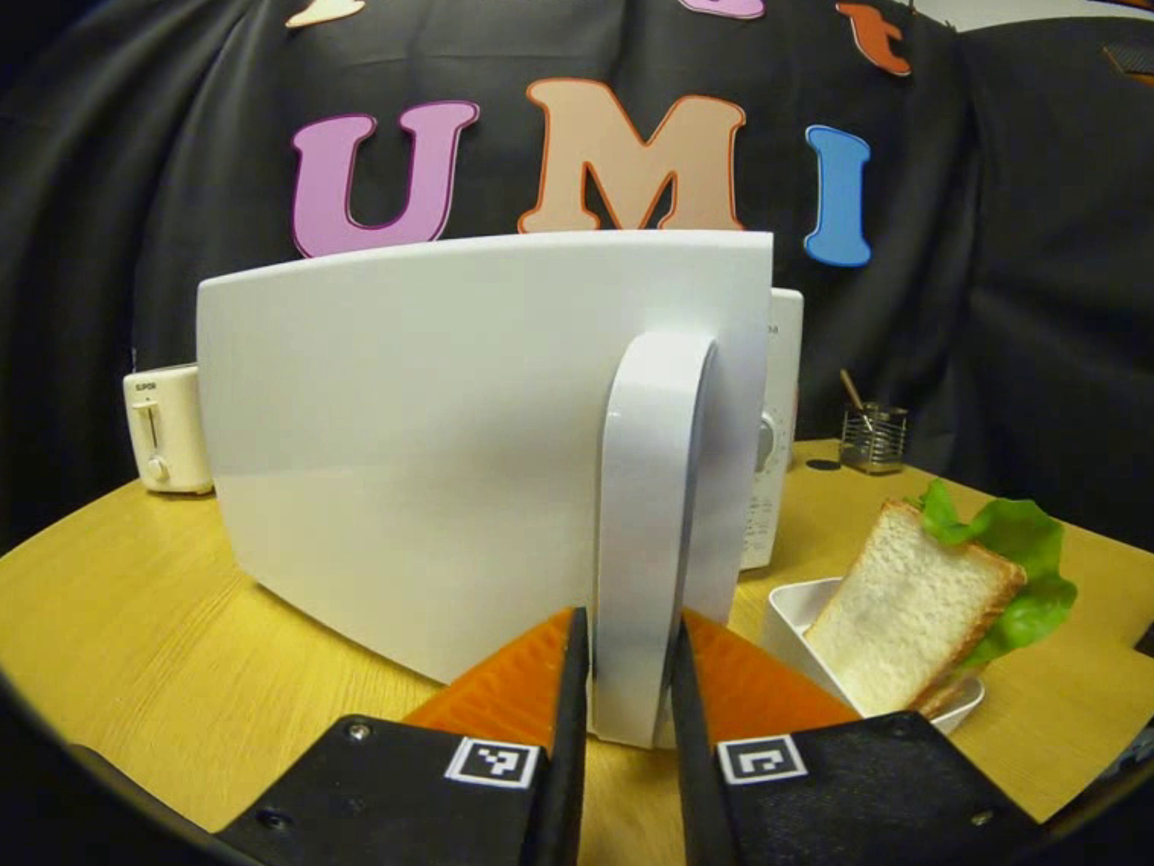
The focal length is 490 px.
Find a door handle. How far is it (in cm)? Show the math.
Position in the image: (652, 530)
Opposite edges: (597, 531), (686, 541)
Apparent size = √((686 - 597)² + (541 - 531)²) = 90 px
Actual size ≈ 2.0 cm
Depth = focal length · actual size / apparent size = 490 · 2.0 / 90 = 10.9 cm
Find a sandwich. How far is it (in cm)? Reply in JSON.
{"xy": [926, 598], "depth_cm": 16.6}
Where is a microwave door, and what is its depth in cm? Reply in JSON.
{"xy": [408, 454], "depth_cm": 15.3}
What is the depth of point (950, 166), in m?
0.656
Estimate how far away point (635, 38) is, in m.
0.588
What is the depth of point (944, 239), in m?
0.719
